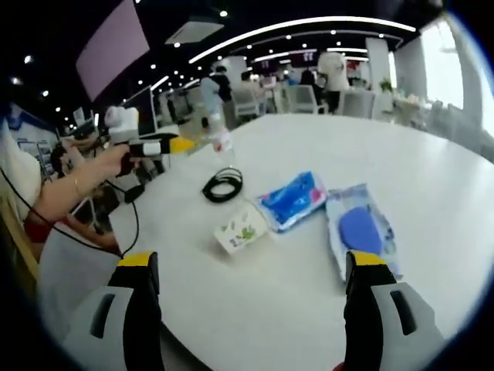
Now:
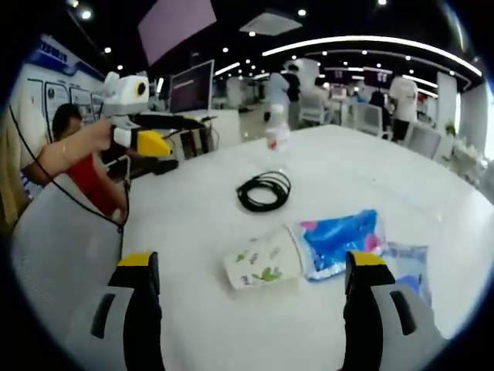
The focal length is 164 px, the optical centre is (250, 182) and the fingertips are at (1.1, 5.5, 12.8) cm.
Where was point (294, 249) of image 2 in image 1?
[259, 214]
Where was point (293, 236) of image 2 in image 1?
[255, 205]
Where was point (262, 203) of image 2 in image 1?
[224, 194]
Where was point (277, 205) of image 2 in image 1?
[236, 192]
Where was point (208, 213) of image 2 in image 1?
[186, 215]
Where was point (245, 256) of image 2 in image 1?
[227, 226]
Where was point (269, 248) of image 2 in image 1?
[240, 214]
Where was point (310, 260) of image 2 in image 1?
[273, 218]
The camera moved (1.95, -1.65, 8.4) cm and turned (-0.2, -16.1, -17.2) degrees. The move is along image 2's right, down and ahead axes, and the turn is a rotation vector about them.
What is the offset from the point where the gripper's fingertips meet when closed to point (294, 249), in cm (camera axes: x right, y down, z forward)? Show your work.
In image 1: (259, 214)
Lens distortion: too large to triangulate
Depth by eye ≈ 15.6 cm
Right of the camera ≈ 4.6 cm
Down from the camera ≈ 7.0 cm
From the fingertips = (right, down, depth) - fingertips = (4.6, 7.0, 15.6) - (1.1, 5.5, 12.8) = (3.5, 1.5, 2.8) cm
Between the fingers? no
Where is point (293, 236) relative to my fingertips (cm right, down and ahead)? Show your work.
In image 1: (255, 205)
Lens distortion: too large to triangulate
Depth by eye ≈ 16.5 cm
Right of the camera ≈ 4.6 cm
Down from the camera ≈ 5.8 cm
From the fingertips = (right, down, depth) - fingertips = (4.6, 5.8, 16.5) - (1.1, 5.5, 12.8) = (3.5, 0.3, 3.7) cm
Between the fingers? no
